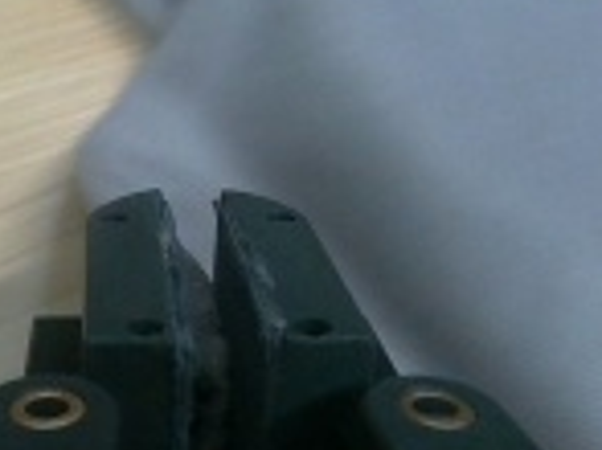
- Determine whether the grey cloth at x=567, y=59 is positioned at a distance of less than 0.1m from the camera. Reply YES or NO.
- NO
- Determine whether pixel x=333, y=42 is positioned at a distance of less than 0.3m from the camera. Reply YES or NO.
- YES
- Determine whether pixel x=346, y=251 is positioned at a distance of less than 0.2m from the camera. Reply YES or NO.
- YES
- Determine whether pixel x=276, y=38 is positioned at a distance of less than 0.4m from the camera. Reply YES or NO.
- YES
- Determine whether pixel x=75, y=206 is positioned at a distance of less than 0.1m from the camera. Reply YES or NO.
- NO
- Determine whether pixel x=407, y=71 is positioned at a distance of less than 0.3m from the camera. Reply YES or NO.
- YES
